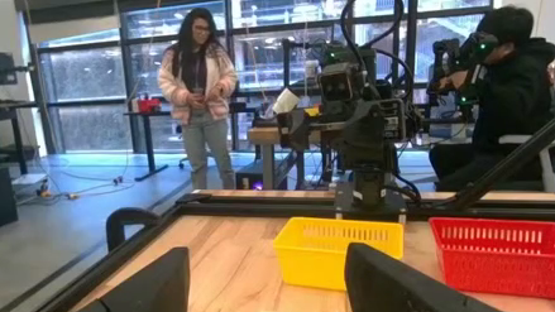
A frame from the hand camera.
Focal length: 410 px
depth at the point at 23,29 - 15 ft.
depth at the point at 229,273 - 2 ft.
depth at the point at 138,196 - 13 ft.
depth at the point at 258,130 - 7 ft.
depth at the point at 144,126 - 16 ft.
